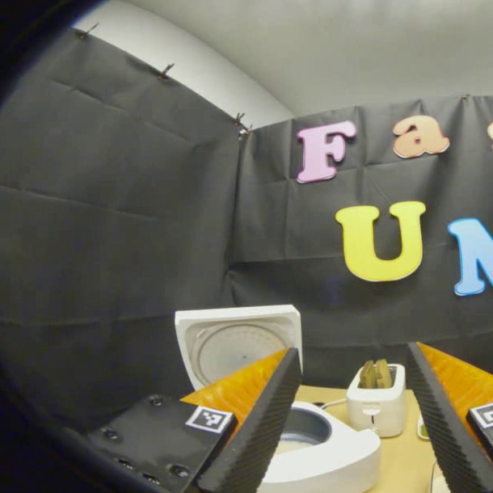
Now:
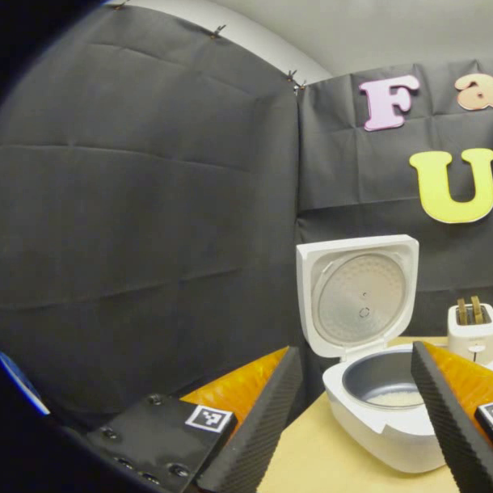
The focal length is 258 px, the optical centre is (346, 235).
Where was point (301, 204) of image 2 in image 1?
[232, 257]
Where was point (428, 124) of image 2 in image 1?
[360, 175]
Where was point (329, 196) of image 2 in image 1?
[257, 251]
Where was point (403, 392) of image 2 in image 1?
[295, 441]
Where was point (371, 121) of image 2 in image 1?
[304, 172]
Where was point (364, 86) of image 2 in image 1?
[302, 134]
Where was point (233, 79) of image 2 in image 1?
[176, 126]
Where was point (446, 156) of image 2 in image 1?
[373, 211]
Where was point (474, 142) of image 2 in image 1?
[406, 194]
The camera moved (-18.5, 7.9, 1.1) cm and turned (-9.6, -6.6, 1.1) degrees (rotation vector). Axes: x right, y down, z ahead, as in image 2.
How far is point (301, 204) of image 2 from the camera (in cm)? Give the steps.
Match in image 1: (232, 257)
Lens distortion: too large to triangulate
Estimated depth ≈ 117.8 cm
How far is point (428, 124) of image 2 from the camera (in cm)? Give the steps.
Match in image 1: (360, 175)
Lens distortion: too large to triangulate
Estimated depth ≈ 98.1 cm
